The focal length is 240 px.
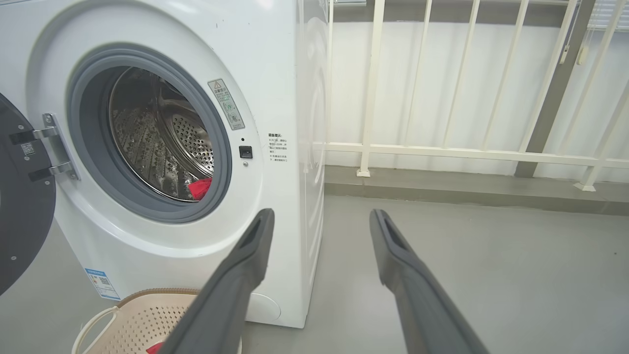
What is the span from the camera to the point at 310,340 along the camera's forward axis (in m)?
0.56

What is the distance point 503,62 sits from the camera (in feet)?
3.38

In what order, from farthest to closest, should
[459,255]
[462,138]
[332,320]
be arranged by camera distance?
[462,138], [459,255], [332,320]

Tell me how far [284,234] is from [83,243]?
1.645 feet

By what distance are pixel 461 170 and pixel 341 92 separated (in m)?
0.78

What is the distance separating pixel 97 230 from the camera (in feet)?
1.69

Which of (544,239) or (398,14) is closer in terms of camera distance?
(544,239)

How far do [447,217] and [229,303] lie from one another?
1.14 meters

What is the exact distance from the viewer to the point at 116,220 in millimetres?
520

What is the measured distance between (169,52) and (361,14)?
3.045 ft

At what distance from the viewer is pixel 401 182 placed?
119.1 cm

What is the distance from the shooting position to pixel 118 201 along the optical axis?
0.50 metres

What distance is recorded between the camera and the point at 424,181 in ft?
3.93

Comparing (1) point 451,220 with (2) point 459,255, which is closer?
(2) point 459,255

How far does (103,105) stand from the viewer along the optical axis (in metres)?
0.48

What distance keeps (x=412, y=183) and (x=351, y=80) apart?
58.0 centimetres

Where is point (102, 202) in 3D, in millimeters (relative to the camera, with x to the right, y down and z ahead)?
(-454, 62, 505)

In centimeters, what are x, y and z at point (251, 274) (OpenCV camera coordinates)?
(-1.9, 3.1, 7.5)

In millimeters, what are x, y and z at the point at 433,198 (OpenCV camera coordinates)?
(577, 116, 1149)

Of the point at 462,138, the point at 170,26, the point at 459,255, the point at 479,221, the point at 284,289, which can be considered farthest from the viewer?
the point at 462,138

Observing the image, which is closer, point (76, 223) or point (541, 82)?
point (76, 223)

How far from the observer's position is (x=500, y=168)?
1.27 m

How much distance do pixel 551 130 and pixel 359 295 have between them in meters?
1.23
